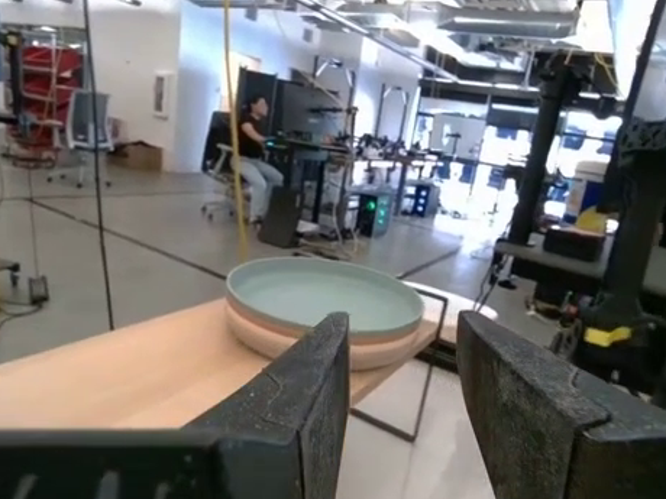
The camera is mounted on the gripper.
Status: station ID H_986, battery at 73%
**Question:** I want to know how far point (x=0, y=279) is from the camera.
**Answer:** 2.80 meters

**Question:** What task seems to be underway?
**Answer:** Probably picking up or stacking plates

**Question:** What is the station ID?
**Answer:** The station ID is H_986.

**Question:** From the camera, how far is the teal plate at (x=323, y=294)?
**Answer:** 0.49 meters

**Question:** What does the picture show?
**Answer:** A gripper faces a wooden surface with stacked round plates near its edge, in a large workshop where a person sits at a desk in the background.

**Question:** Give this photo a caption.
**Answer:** Stacked plates before an open gripper

